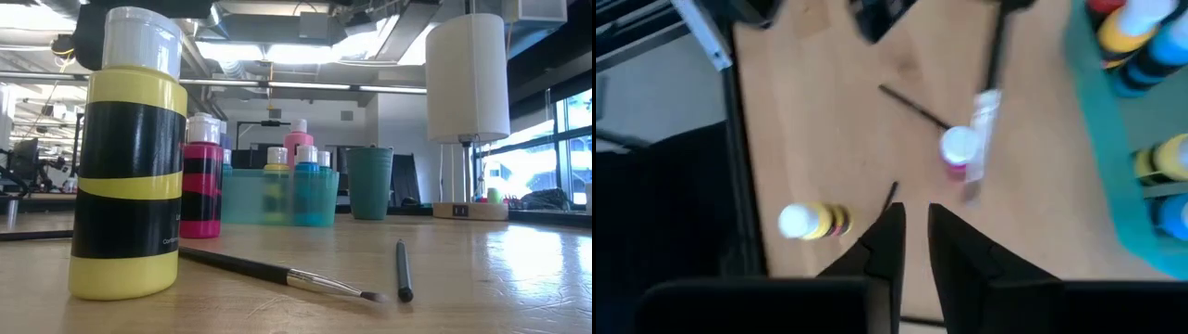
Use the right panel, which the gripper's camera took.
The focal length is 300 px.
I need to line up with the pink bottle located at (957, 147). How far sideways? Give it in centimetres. 4.0 cm to the right
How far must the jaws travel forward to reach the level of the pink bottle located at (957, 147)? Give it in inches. 4.7 in
